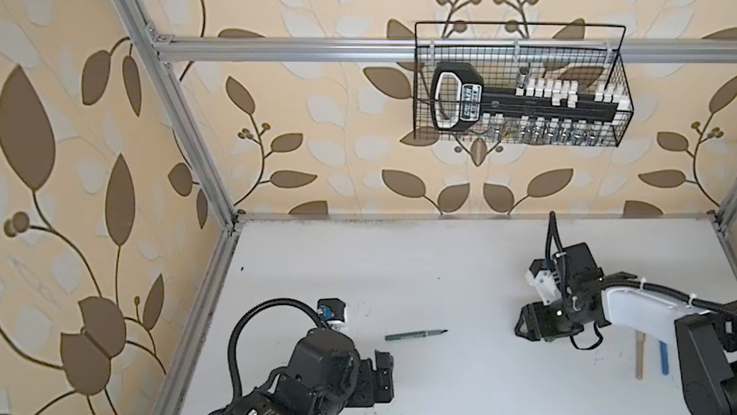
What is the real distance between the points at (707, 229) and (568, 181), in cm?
34.7
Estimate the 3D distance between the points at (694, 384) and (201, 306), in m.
0.98
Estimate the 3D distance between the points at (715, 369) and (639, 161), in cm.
69.2
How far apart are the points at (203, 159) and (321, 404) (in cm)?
75.4
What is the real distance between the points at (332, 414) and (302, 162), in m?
0.69
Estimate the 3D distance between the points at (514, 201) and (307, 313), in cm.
68.9
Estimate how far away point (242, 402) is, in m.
0.55
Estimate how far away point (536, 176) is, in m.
1.18
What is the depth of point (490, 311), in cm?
105.3
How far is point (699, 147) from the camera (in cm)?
110.9
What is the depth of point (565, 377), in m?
0.95
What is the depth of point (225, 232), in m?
1.26
